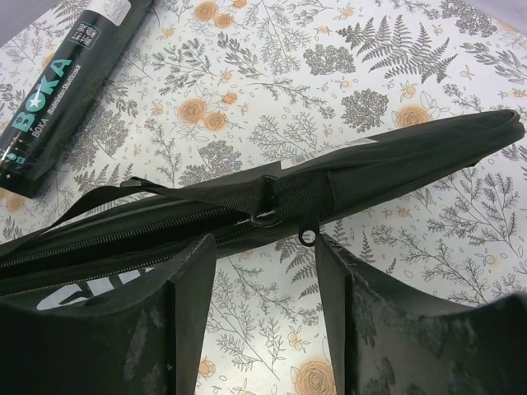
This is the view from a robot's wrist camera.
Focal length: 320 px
With pixel columns counted from the left edge, is the black tube's column minus the centre column negative or positive?
(a) positive
(b) negative
(b)
Which sideways error, right or left from the camera's view, does the black tube have when the gripper is the reference?
(a) left
(b) right
(a)
